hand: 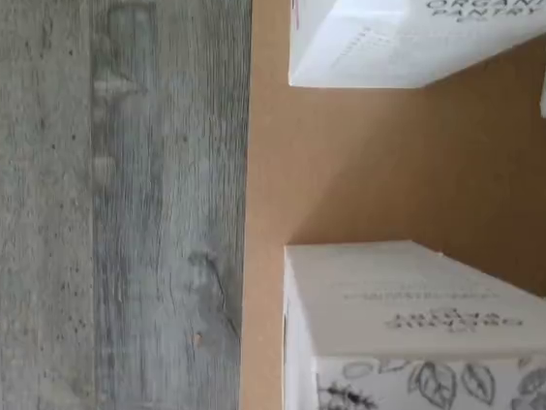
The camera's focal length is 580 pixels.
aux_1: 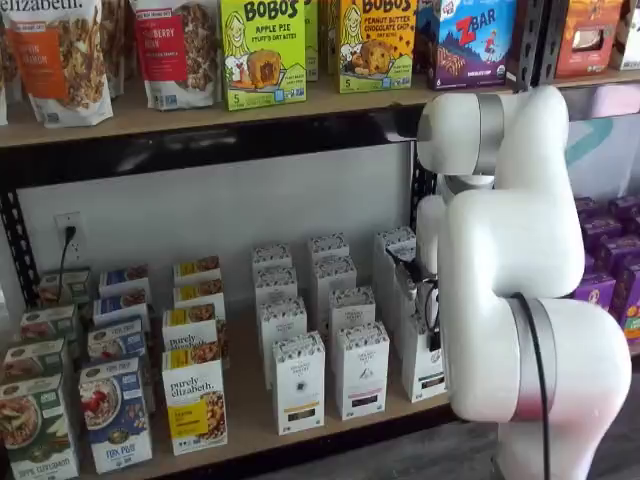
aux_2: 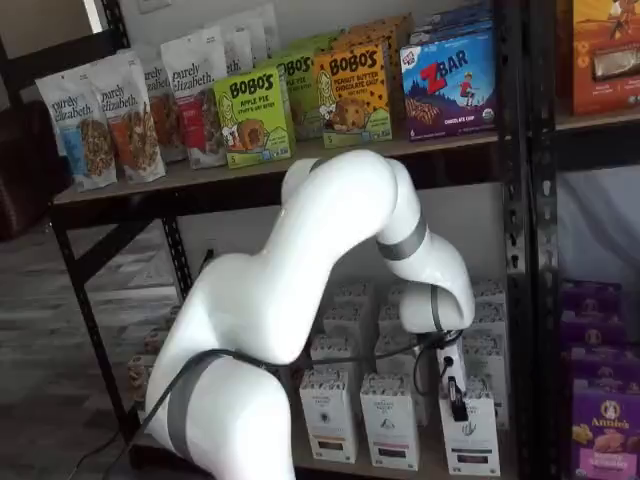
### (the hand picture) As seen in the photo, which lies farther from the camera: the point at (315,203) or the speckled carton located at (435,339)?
The point at (315,203)

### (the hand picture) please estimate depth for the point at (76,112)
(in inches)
Roughly 13.9 in

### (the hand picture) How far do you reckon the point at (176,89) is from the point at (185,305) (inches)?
Roughly 5.2 in

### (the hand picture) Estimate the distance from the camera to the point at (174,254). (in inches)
Roughly 14.3 in

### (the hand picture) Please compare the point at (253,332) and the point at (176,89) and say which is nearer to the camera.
The point at (253,332)

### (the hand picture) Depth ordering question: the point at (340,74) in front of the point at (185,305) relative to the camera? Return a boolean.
True

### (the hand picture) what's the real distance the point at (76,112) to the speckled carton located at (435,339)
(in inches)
Roughly 11.4 in

